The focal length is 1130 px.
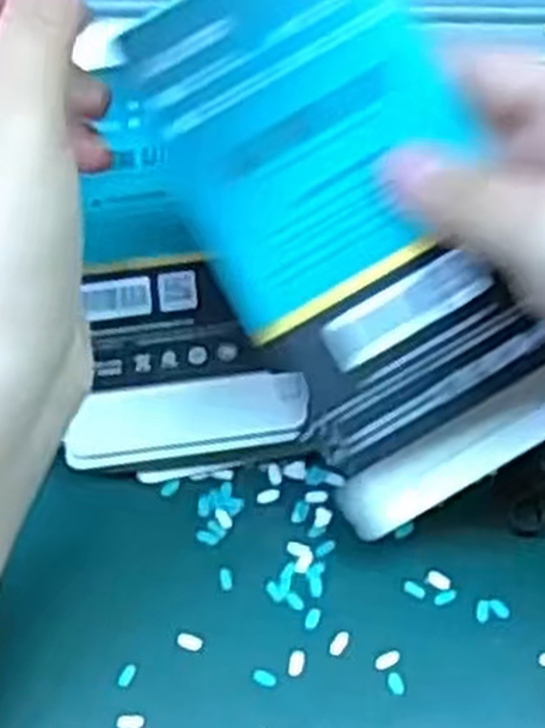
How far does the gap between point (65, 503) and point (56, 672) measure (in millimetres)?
54

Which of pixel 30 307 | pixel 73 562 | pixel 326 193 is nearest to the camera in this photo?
pixel 30 307

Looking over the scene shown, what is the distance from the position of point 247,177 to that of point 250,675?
0.478 ft

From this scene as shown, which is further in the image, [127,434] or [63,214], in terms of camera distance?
[127,434]

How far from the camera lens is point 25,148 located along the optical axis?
27.7cm

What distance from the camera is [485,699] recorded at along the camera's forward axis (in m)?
0.331

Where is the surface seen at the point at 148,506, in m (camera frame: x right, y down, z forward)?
(-0.040, 0.046, 0.360)

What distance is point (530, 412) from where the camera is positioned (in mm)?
331

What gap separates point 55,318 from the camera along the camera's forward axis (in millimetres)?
285

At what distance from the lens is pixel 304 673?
33.4 cm

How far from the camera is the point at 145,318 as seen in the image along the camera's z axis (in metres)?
0.375

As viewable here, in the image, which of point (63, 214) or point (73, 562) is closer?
point (63, 214)

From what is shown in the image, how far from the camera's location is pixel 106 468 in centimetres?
36.0

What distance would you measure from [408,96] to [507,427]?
0.097 m

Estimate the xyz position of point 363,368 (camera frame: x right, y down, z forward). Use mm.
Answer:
(25, 2, 315)

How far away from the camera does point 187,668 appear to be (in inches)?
13.19

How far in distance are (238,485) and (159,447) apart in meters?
0.028

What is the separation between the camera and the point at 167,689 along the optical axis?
0.332 m

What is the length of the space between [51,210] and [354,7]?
0.100 meters

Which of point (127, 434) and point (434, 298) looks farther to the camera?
point (127, 434)

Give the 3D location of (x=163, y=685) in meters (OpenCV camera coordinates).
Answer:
(-0.033, 0.097, 0.332)

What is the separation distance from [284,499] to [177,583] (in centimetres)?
4.4

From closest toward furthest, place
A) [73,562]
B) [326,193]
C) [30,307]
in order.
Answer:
[30,307], [326,193], [73,562]
